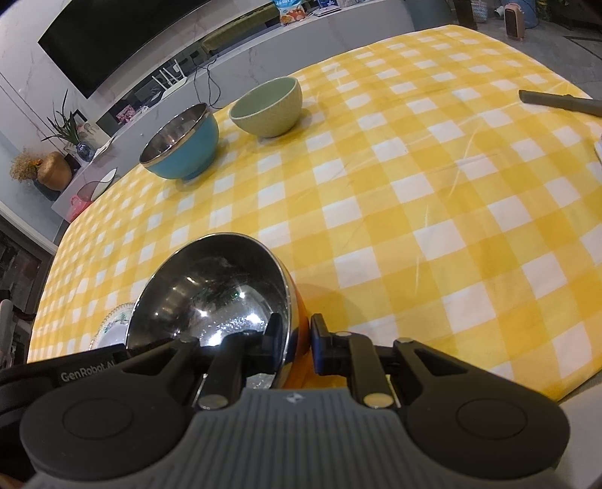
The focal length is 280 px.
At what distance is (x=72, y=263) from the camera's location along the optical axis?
1.507 feet

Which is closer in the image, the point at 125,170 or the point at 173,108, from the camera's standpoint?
the point at 173,108

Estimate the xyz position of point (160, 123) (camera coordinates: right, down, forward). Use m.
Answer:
(-0.836, -0.788, 1.470)

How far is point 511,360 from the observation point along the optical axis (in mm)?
120

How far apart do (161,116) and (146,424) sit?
1.811 meters

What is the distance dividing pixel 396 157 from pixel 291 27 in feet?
4.769

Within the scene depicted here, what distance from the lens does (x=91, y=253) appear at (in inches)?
16.74

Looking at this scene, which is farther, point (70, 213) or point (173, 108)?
point (70, 213)

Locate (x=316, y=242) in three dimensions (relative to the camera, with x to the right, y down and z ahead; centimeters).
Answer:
(1.6, -0.7, 22.4)

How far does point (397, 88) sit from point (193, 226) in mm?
298

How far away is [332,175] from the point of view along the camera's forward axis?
0.839ft

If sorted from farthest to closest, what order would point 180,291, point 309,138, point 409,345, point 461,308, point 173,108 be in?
1. point 173,108
2. point 309,138
3. point 180,291
4. point 461,308
5. point 409,345

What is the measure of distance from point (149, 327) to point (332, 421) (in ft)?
0.477

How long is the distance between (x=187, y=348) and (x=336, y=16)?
162.6 centimetres

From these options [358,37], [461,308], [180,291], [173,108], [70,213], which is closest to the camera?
[461,308]

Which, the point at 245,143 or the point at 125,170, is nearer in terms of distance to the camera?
the point at 245,143

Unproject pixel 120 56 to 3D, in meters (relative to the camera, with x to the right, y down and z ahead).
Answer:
(-1.066, -1.178, 1.150)

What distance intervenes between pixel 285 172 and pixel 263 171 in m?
0.031

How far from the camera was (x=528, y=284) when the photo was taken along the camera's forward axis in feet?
0.443

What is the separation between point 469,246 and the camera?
6.59 inches

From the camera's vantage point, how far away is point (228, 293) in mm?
178

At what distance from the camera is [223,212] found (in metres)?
0.295

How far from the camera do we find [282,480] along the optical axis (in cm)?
3.5
